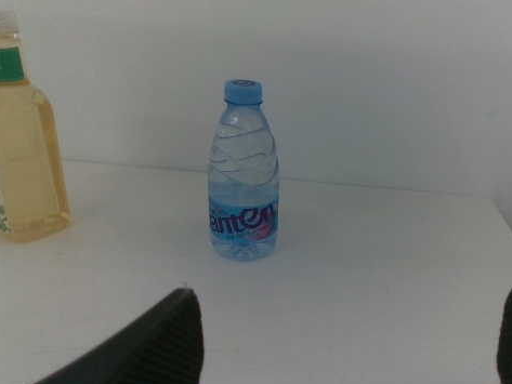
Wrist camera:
Query: Is the yellowish bottle located at <21, 176> right of the gripper or left of it?
A) left
B) right
Result: A)
Query: How far must the end effector move forward until its tips are level with the yellowish bottle located at <21, 176>?
A) 31 centimetres
B) 64 centimetres
Result: A)
